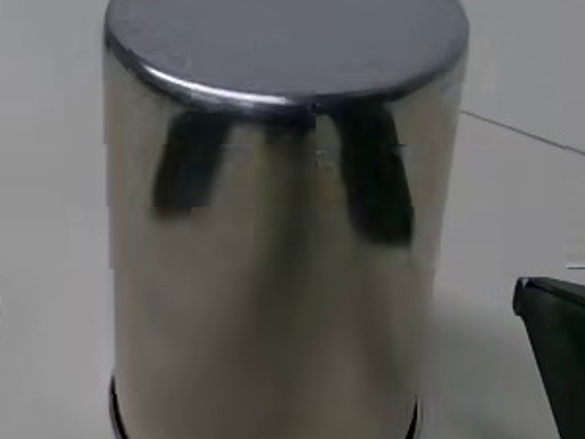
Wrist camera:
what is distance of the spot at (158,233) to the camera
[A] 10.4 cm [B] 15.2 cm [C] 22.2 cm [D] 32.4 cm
[A] 10.4 cm
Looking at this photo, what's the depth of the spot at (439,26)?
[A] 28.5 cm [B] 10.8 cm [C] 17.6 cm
[B] 10.8 cm
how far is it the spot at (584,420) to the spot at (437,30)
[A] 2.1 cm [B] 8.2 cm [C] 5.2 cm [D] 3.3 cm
[C] 5.2 cm
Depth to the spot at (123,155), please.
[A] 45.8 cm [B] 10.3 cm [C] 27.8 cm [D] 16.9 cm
[B] 10.3 cm
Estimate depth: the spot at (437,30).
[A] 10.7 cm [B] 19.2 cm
[A] 10.7 cm
